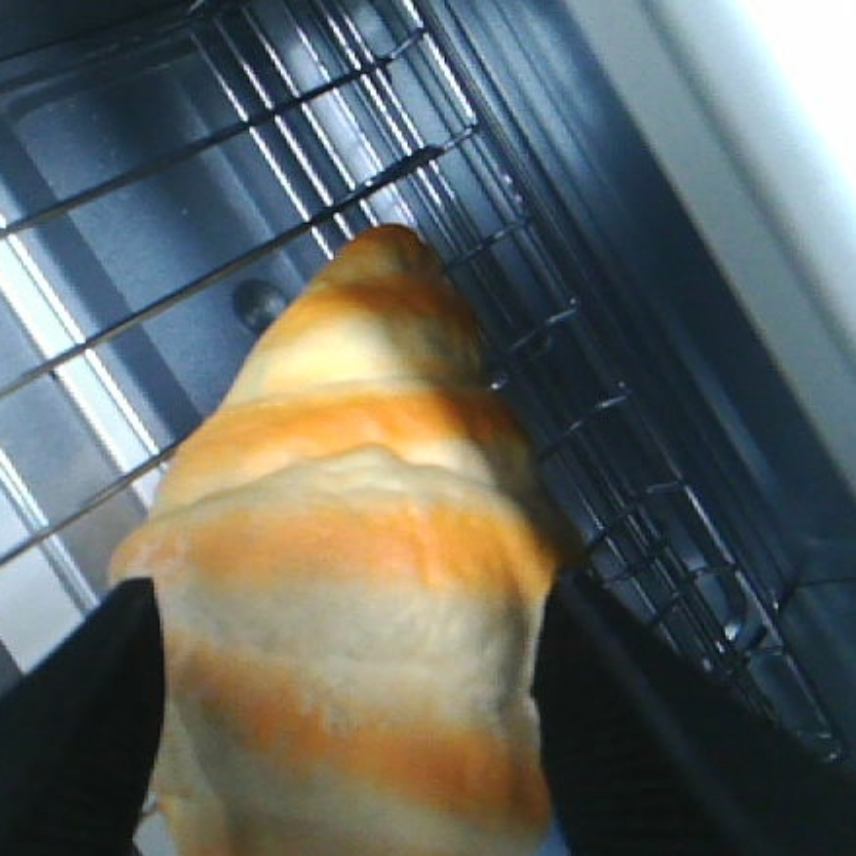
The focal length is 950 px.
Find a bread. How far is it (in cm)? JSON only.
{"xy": [350, 550], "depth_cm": 12.6}
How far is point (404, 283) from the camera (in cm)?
15.8
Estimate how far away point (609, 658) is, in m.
0.091
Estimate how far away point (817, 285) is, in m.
0.092
